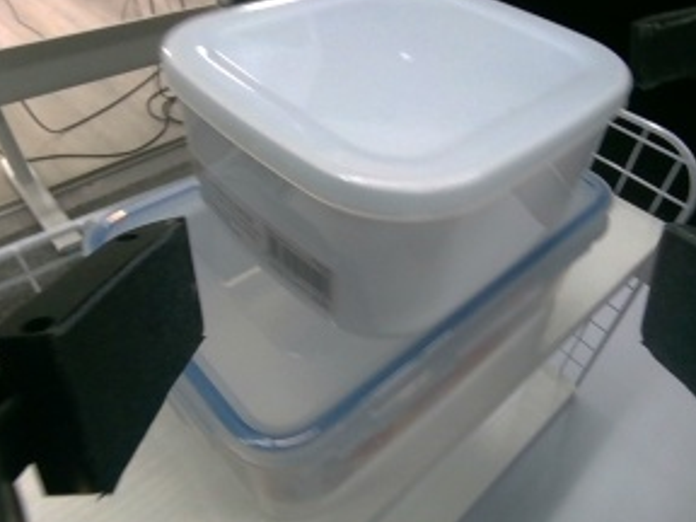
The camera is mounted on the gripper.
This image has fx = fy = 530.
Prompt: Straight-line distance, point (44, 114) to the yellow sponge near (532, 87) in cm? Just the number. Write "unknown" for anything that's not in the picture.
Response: unknown

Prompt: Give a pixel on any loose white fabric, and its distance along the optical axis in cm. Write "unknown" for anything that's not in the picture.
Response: unknown

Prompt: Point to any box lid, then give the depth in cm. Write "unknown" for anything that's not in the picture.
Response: (271, 378), 15.3 cm

